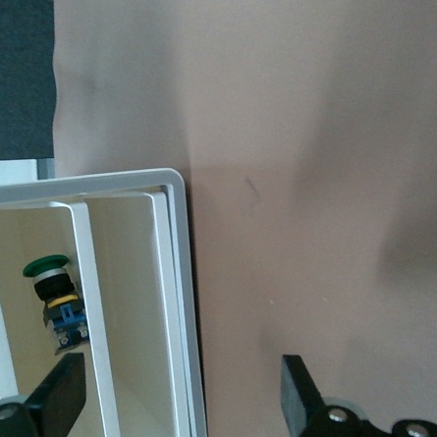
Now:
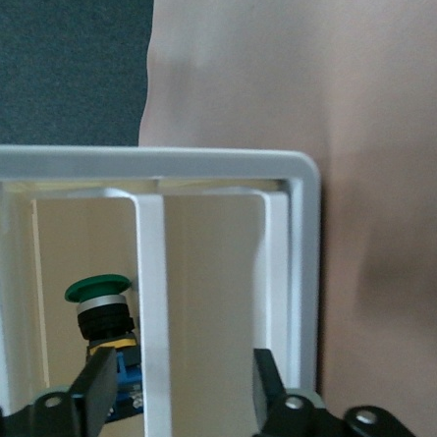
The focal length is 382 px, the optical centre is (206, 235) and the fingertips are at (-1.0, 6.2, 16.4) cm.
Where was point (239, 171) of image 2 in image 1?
[133, 184]
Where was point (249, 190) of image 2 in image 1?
[141, 192]
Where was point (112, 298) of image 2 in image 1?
[57, 270]
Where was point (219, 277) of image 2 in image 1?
[131, 251]
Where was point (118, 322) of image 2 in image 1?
[63, 286]
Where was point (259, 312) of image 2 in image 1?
[156, 275]
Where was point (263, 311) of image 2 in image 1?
[158, 274]
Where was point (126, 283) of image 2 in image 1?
[65, 259]
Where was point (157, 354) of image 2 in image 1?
[96, 315]
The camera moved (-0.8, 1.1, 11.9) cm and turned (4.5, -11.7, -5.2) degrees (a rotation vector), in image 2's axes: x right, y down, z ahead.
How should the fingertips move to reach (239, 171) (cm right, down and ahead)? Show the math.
In image 1: (133, 184)
Lens distortion: small
With the camera's turn undone = (133, 184) rotated by (-4.5, 11.7, 5.2) degrees = (215, 212)
Shift in y = 212 - 171 = 41 px
Pixels from centre = 212 - 235 = -23 px
Depth = (focal length * move down - pixels from centre * move ahead) / shift = (382 * 1.1 - (-23) * 11.9) / 41 = (420.2 - (-273.7)) / 41 = 693.9 / 41 = 16.9 cm
Right of the camera = (x - centre x) * depth / focal length = (239 - 206) * 16.9 / 382 = 1.5 cm
Down from the camera = (y - centre y) * depth / focal length = (171 - 235) * 16.9 / 382 = -2.8 cm
Offset = (right, down, depth) - fingertips = (1.5, -2.8, 16.9) - (-1.0, 6.2, 16.4) = (2.5, -9.0, 0.5) cm
Is that point where the fingertips would close? no
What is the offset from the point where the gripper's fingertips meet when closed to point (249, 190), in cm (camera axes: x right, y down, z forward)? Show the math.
In image 1: (141, 192)
Lens distortion: small
With the camera's turn undone = (141, 192) rotated by (-4.5, 11.7, 5.2) degrees = (222, 221)
Shift in y = 221 - 190 = 31 px
Pixels from centre = 221 - 235 = -14 px
Depth = (focal length * move down - pixels from centre * move ahead) / shift = (382 * 1.1 - (-14) * 11.9) / 31 = (420.2 - (-166.6)) / 31 = 586.8 / 31 = 18.9 cm
Right of the camera = (x - centre x) * depth / focal length = (249 - 206) * 18.9 / 382 = 2.1 cm
Down from the camera = (y - centre y) * depth / focal length = (190 - 235) * 18.9 / 382 = -2.2 cm
Offset = (right, down, depth) - fingertips = (2.1, -2.2, 18.9) - (-1.0, 6.2, 16.4) = (3.1, -8.4, 2.5) cm
Is that point where the fingertips would close? no
